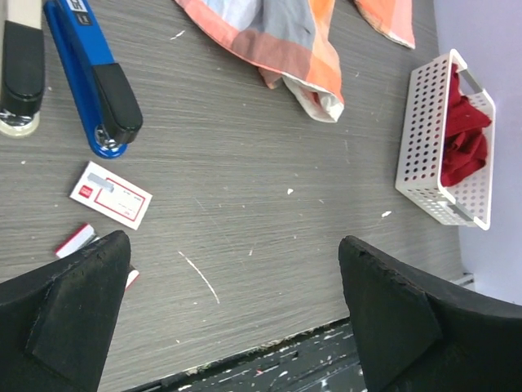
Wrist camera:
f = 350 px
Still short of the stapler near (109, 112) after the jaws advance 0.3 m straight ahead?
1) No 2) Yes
1
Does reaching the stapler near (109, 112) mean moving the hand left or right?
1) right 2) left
2
